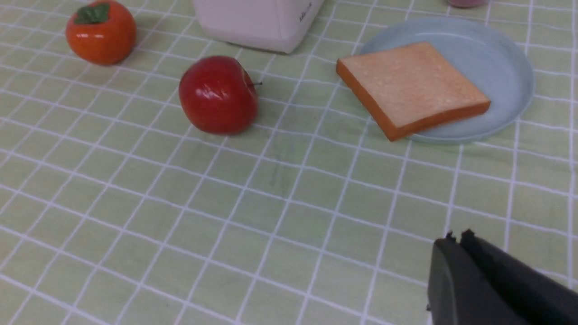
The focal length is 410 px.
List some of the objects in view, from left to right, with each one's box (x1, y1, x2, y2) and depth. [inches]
1. orange persimmon: [65, 0, 137, 65], 20.1 in
2. red apple: [179, 56, 258, 135], 15.8 in
3. white plastic container: [193, 0, 323, 53], 18.2 in
4. bread slice: [336, 42, 491, 141], 16.3 in
5. light blue plate: [361, 18, 536, 144], 18.3 in

